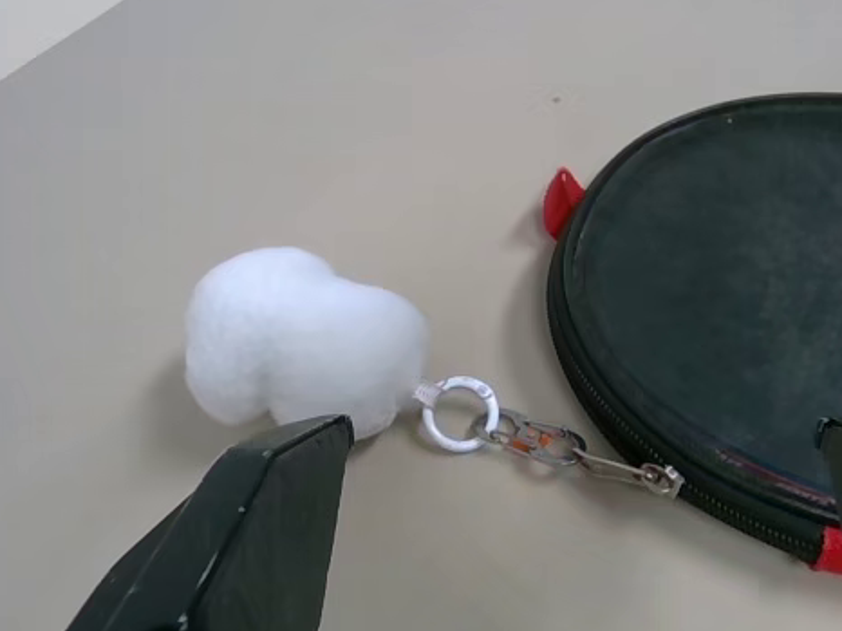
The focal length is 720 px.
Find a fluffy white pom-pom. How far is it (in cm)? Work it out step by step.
Position in the image: (297, 340)
Edges: (187, 328), (424, 352)
Size in the image = sqrt((424 - 187)^2 + (352 - 328)^2) = 238 px
Actual size: about 6.1 cm
Distance from the camera = focal length * actual size / size in the image = 720 * 6.1 / 238 = 18.5 cm
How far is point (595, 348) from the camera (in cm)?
20.2
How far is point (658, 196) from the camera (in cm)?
23.3
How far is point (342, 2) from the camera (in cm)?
33.7
